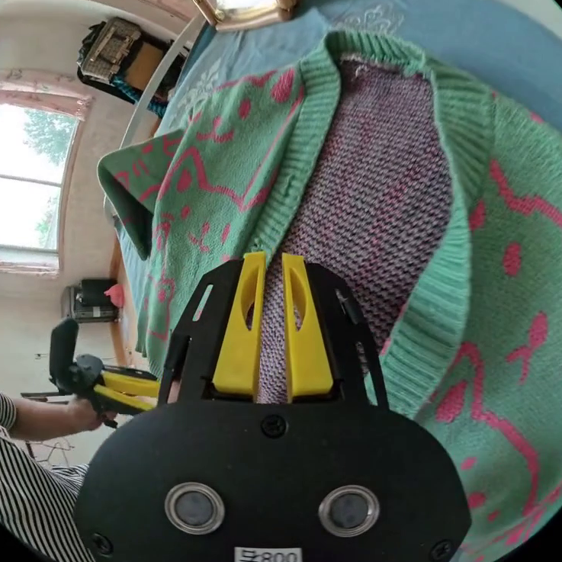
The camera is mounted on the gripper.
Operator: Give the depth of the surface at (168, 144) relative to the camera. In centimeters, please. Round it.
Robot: 40 cm
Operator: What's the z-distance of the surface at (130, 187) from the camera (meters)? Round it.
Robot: 0.40 m
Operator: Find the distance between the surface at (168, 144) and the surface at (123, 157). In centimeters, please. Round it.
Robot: 12 cm
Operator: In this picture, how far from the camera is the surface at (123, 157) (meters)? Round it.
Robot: 0.37 m
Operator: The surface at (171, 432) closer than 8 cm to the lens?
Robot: yes
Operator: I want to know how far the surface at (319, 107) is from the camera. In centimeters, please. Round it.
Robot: 21 cm
